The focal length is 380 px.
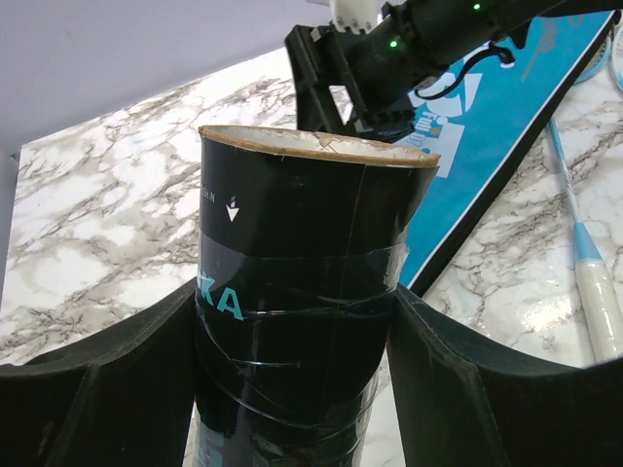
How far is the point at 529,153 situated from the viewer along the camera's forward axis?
0.450 m

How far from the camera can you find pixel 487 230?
41.2 cm

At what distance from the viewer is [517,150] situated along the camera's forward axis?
42.6cm

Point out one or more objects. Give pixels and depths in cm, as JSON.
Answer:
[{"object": "black tube", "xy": [303, 224], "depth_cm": 9.4}]

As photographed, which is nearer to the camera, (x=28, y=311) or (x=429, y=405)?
(x=429, y=405)

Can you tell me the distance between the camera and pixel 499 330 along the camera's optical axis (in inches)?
14.16

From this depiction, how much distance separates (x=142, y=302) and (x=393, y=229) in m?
0.411

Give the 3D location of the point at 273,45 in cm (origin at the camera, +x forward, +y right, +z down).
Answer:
(64.1, -6.9, -32.6)

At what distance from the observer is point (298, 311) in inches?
3.88

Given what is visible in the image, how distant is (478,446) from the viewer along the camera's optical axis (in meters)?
0.064

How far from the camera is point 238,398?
10.7cm

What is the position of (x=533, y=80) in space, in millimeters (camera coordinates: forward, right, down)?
(466, 271, -195)

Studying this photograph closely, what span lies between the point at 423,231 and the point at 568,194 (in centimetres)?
16.1

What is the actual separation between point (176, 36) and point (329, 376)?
63.1 centimetres

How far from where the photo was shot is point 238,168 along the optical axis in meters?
0.095

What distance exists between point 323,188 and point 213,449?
8.7cm

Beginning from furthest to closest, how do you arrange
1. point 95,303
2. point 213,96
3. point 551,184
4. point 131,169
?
point 213,96 → point 131,169 → point 95,303 → point 551,184

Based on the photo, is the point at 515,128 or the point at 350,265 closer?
the point at 350,265
